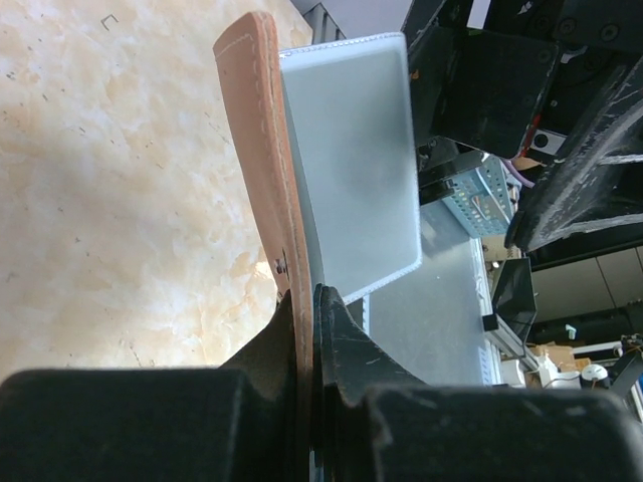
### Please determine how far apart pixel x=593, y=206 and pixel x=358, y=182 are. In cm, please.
8.4 centimetres or so.

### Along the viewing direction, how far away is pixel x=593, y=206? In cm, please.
Somewhere near 15.5 centimetres.

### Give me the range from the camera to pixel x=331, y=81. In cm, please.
I'd estimate 14.2 centimetres.

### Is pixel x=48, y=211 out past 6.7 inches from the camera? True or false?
True.

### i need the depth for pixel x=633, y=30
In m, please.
The camera is 0.152 metres from pixel x=633, y=30.

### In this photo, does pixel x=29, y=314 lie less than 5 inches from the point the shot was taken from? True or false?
False.

